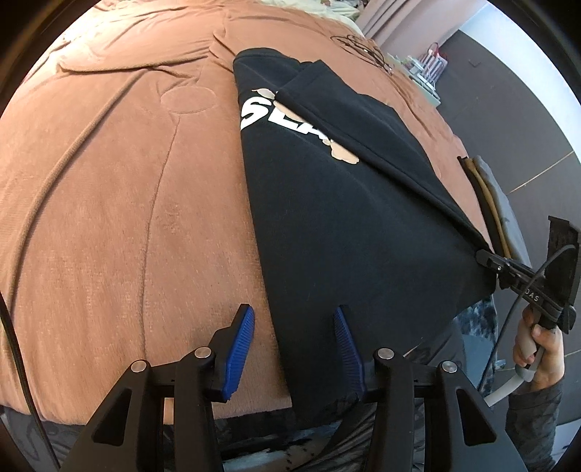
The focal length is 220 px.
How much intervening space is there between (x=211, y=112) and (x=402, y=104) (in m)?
0.47

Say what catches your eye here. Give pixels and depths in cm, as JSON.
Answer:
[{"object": "black T-shirt", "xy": [345, 218], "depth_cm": 15.4}, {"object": "brown blanket", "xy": [109, 182], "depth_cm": 10.6}]

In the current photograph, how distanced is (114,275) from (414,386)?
148 mm

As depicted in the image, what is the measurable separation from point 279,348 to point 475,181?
0.59 meters

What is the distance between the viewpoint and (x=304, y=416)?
0.347ft

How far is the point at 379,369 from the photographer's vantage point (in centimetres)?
6.9

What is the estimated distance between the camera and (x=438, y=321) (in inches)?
6.58

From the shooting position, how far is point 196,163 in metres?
0.14

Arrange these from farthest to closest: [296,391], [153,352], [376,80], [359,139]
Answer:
[376,80]
[359,139]
[296,391]
[153,352]

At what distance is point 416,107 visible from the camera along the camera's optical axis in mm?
456

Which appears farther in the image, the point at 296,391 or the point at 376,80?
the point at 376,80

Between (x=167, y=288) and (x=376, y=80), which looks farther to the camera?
(x=376, y=80)

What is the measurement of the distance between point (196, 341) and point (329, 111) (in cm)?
22.1

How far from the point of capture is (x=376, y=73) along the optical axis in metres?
0.44

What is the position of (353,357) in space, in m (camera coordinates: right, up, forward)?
(0.023, -0.040, 0.077)

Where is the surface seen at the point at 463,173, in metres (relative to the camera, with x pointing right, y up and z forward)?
(0.417, 0.193, 0.408)

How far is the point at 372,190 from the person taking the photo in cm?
18.1

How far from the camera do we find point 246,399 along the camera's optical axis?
0.10 m
